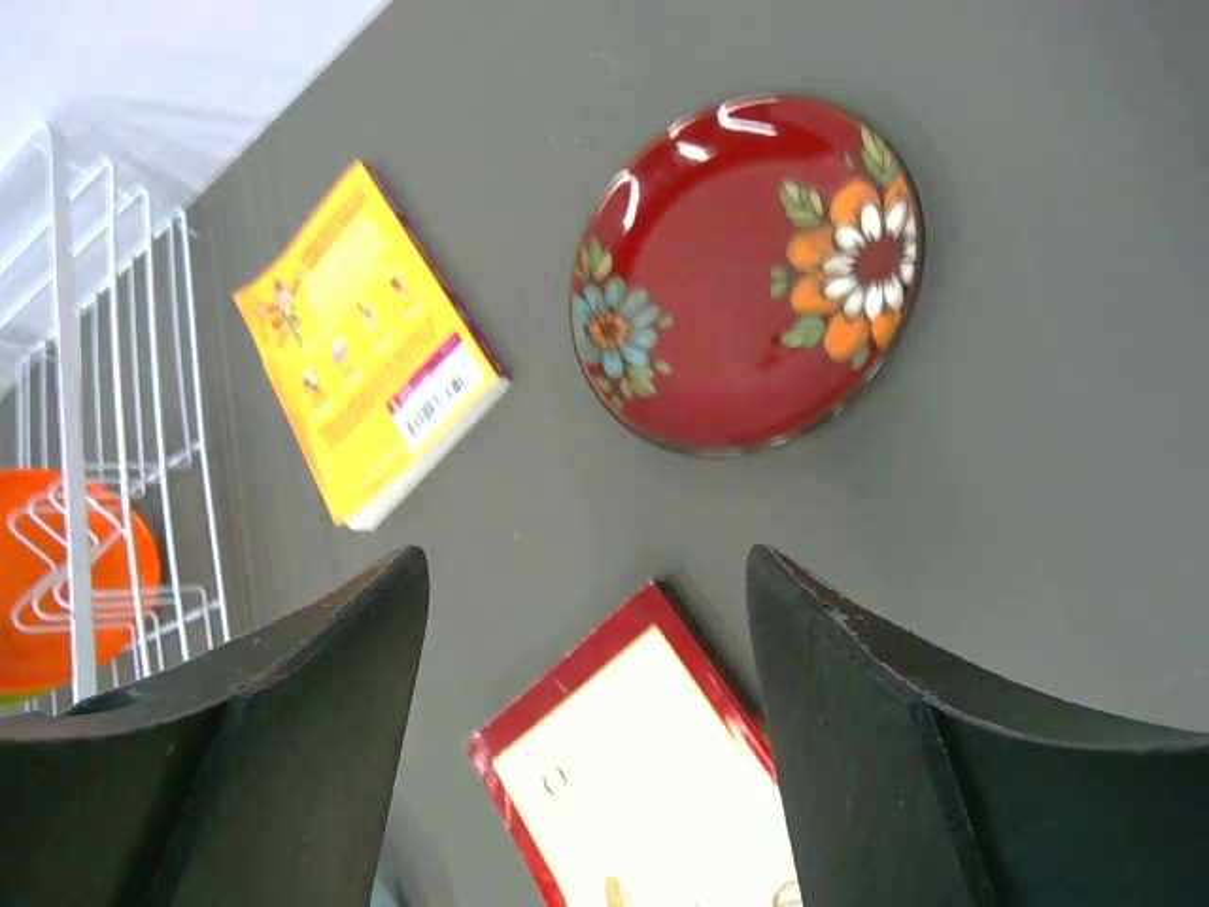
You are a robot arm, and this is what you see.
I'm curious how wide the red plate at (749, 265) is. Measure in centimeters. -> Roughly 15.7 cm.
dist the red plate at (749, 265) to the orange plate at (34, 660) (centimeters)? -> 50.6 cm or so.
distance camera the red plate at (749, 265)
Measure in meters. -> Depth: 0.322 m.
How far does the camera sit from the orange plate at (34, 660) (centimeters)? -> Its depth is about 47.4 cm.
